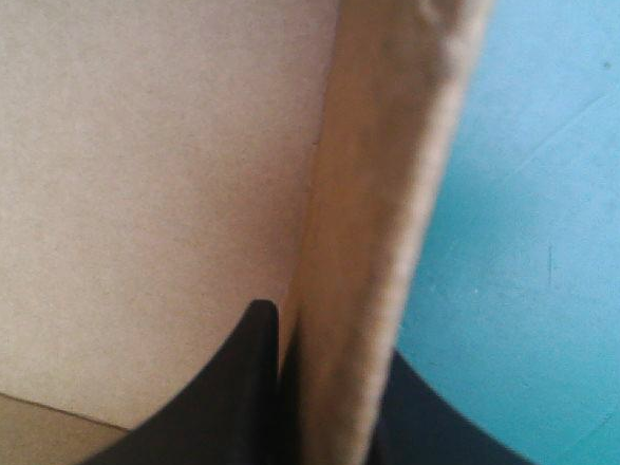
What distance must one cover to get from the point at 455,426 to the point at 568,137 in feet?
0.311

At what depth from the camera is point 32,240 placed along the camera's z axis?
0.164m

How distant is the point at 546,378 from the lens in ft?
0.526

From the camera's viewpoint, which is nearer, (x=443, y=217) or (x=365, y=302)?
(x=365, y=302)

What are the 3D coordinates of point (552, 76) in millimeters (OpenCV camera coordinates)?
(62, -40, 134)

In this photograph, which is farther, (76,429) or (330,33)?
(76,429)

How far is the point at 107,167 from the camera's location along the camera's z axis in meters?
0.154

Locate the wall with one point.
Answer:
(387, 216)

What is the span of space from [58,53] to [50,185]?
3.9cm

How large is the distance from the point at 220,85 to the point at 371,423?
101mm

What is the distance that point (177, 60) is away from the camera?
0.141 meters

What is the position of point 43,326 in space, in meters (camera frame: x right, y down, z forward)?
(-0.088, 0.031, 0.174)

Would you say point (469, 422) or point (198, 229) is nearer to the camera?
point (469, 422)

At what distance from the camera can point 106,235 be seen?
161 mm

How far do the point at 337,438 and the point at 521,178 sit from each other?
96mm

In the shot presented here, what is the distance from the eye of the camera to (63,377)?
179 mm

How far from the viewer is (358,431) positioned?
77mm

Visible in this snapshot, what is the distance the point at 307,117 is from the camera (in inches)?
5.60
